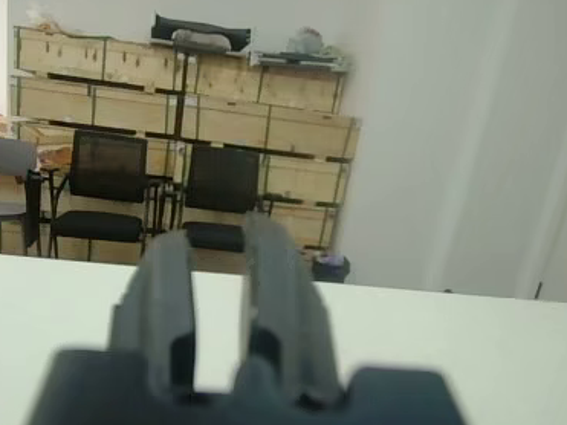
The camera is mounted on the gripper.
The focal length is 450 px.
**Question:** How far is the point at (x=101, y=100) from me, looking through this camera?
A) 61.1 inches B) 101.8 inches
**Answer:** B)

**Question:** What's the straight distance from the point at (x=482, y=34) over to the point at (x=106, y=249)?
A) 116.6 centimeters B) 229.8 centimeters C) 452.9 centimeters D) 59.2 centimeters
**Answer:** B)

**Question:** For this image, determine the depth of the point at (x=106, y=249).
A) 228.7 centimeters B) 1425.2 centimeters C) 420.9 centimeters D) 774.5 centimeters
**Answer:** A)

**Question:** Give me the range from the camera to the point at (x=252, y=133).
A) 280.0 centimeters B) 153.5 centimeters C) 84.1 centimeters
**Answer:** A)

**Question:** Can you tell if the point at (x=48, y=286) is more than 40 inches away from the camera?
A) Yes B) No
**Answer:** B)

